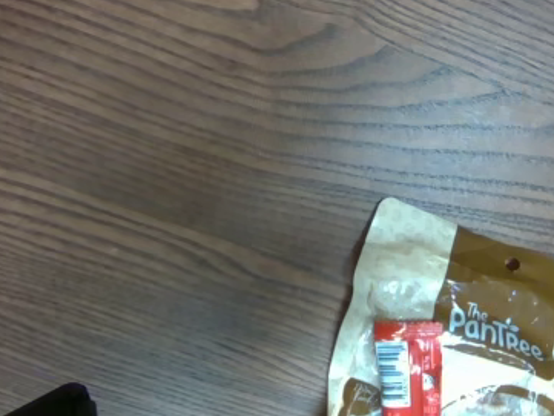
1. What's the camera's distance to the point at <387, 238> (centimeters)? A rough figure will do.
25cm.
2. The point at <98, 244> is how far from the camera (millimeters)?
276mm.
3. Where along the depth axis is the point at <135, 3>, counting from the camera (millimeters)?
261mm.
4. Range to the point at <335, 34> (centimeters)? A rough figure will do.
25cm.
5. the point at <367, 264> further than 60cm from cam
No.
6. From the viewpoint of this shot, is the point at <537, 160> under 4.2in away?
No.
